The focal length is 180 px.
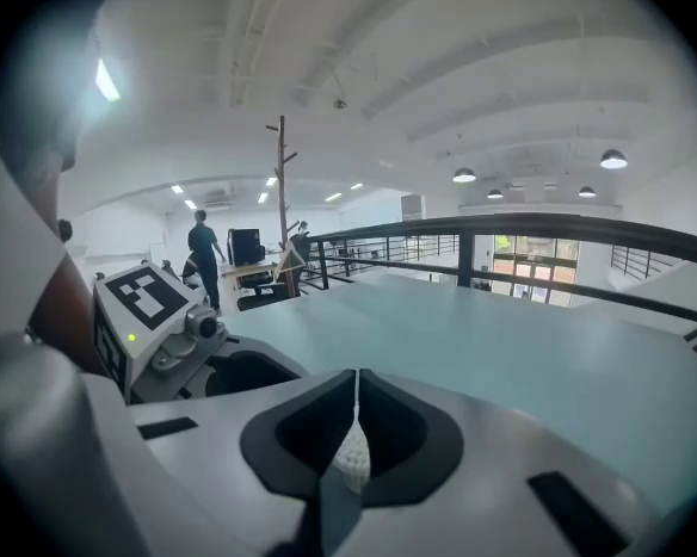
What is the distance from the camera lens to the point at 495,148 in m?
3.21

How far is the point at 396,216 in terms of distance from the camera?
5.21 meters

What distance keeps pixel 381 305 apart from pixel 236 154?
390.3cm

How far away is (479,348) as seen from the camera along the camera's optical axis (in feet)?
0.93

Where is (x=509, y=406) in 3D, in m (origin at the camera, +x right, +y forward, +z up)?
(0.211, 0.155, -0.170)

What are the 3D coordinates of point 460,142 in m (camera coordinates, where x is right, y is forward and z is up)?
(2.799, 3.502, 3.528)

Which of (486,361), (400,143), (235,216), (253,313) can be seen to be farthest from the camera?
(235,216)

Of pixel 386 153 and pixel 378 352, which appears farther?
pixel 386 153

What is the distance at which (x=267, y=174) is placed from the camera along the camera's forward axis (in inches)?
124.83

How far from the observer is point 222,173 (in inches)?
108.68

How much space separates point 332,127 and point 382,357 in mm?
4510

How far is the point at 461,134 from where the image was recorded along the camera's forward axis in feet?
10.61

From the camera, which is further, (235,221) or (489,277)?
(235,221)

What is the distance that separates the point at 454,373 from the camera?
24.2 cm

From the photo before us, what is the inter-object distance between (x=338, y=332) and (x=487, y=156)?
6085mm

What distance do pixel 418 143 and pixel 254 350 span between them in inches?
220.94

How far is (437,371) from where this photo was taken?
0.836 ft
